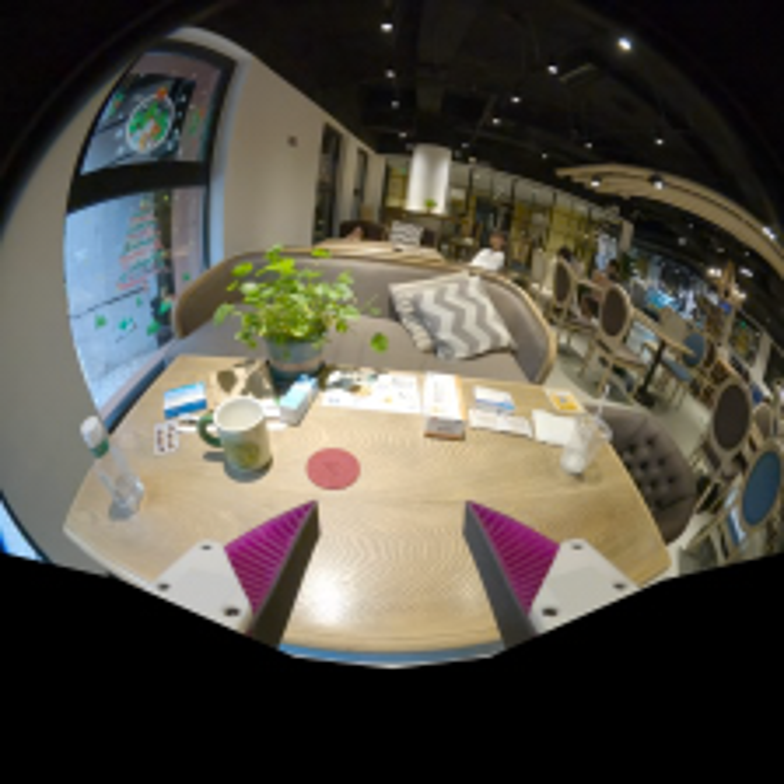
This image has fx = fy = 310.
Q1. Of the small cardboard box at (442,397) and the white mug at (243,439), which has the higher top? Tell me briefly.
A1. The one that's taller is the white mug.

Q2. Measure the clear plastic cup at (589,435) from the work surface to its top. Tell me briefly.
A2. The clear plastic cup at (589,435) stands 10.8 cm high.

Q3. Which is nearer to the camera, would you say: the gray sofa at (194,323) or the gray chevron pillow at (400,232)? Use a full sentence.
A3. Between the gray sofa at (194,323) and the gray chevron pillow at (400,232), the one closer to the camera is the gray sofa.

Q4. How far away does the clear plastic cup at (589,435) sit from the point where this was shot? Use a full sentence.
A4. As far as I can tell, the clear plastic cup at (589,435) is 47.3 cm from the camera.

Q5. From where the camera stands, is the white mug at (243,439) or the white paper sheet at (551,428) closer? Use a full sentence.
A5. Looking at the white mug at (243,439) and the white paper sheet at (551,428), what sits nearer the lens is the white mug.

